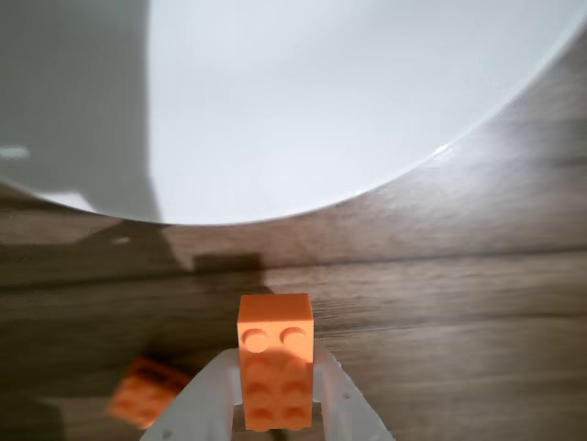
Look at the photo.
The real-world distance between the surface at column 129, row 254 and the surface at column 506, row 167 is approximately 12.8 centimeters.
The surface at column 185, row 161 appears at a camera distance of 8.2 centimeters.
The surface at column 106, row 278 has a depth from the camera of 11.1 centimeters.
The distance from the camera to the surface at column 182, row 176 is 8.1 centimeters.
From the viewpoint of this photo, the surface at column 506, row 167 is 10.3 centimeters away.
The Euclidean distance from the surface at column 185, row 161 to the surface at column 182, row 176 measures 0.4 centimeters.
From where the picture was taken, the surface at column 129, row 254 is about 10.9 centimeters away.
